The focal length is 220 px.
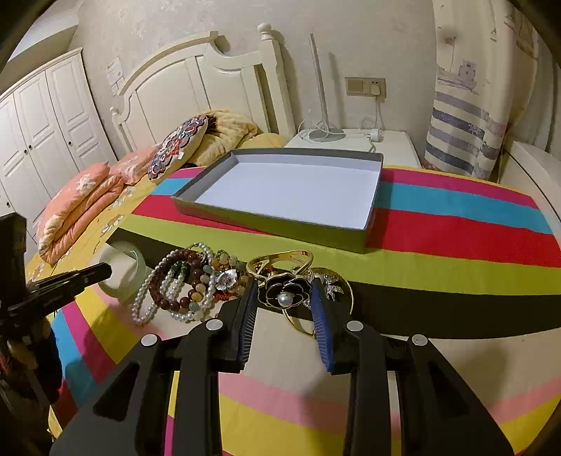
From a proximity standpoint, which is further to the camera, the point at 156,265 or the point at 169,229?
the point at 169,229

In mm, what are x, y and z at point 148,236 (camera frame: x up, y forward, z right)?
(-7, 311, -223)

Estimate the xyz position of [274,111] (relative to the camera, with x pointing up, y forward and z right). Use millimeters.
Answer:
(584, 937, -38)

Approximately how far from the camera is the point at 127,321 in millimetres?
193

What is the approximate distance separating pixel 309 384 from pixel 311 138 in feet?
2.85

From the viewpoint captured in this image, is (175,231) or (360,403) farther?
(175,231)

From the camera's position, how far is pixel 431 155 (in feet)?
1.80

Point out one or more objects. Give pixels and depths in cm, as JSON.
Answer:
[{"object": "striped blanket", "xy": [438, 281], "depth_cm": 16.0}]

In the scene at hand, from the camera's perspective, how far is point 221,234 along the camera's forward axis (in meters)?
0.27

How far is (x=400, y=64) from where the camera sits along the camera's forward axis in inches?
22.94

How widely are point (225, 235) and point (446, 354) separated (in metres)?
0.27

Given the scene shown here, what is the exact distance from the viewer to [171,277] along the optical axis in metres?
0.23

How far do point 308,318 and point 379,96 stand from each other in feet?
3.11

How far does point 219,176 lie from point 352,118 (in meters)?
0.76

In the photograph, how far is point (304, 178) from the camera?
0.33 meters

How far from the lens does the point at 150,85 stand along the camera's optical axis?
97.7cm

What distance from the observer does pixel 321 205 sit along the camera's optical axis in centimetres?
27.3
